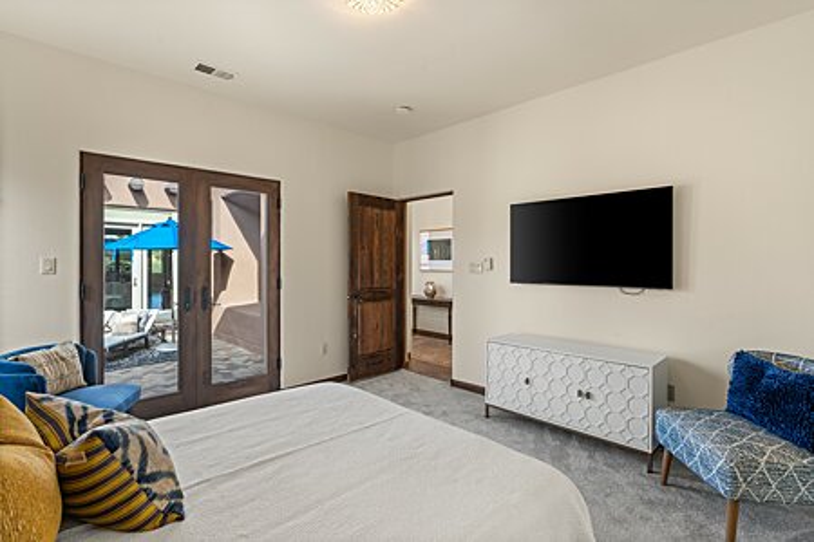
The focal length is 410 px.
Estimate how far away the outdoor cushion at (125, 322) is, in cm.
323.0
